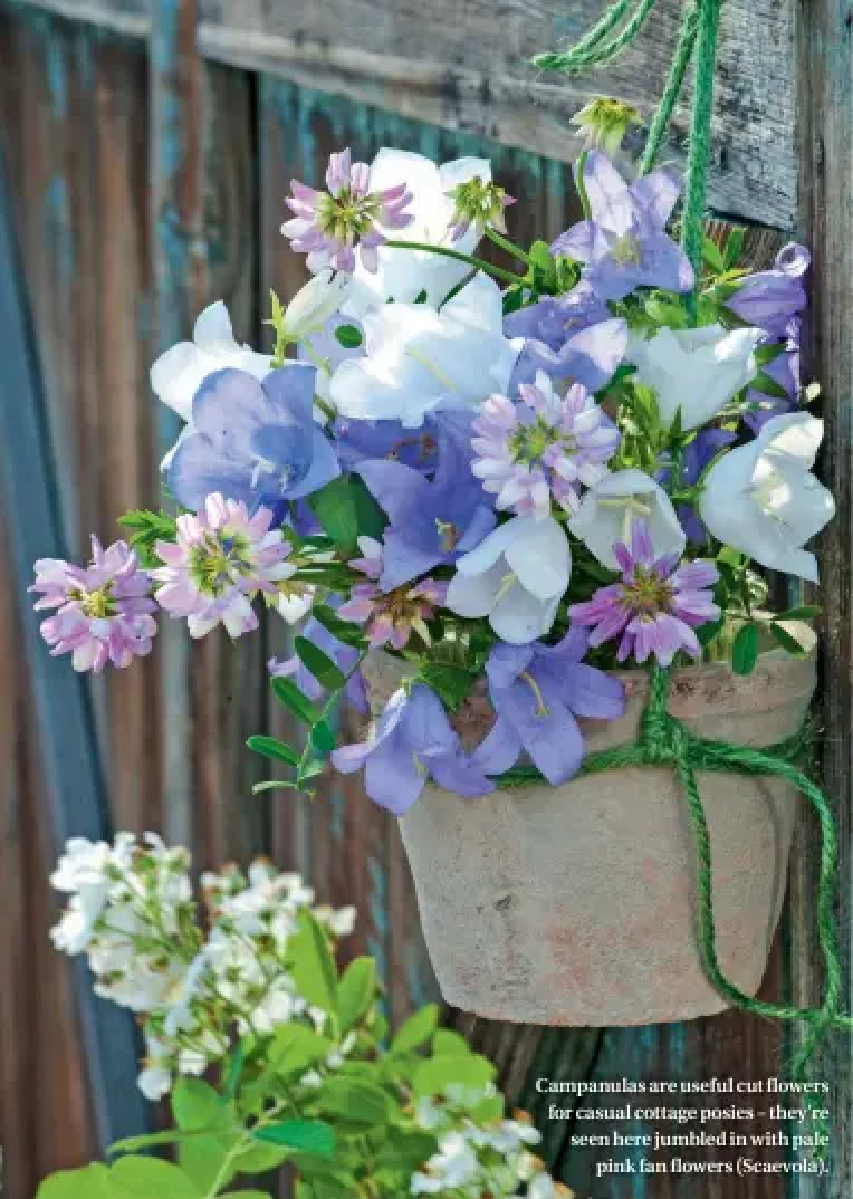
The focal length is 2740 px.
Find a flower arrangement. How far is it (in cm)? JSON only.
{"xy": [476, 472], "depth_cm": 64.8}
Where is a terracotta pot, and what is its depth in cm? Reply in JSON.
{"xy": [608, 865], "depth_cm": 72.1}
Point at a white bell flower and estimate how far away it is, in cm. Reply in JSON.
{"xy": [429, 358], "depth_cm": 68.2}
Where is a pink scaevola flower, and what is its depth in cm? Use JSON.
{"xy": [541, 447], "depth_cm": 65.1}
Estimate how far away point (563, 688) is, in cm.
69.0
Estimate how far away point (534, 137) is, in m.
0.93
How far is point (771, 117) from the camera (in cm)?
79.6
